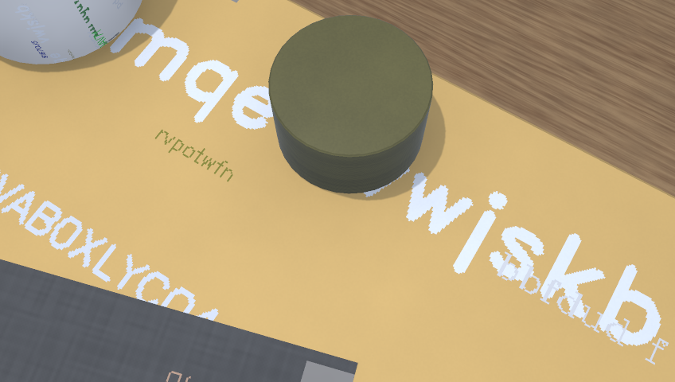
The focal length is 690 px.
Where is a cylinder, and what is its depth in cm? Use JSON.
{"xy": [350, 103], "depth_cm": 23.8}
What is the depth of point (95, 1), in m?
0.26
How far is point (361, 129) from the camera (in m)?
0.23
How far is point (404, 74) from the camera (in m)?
0.24
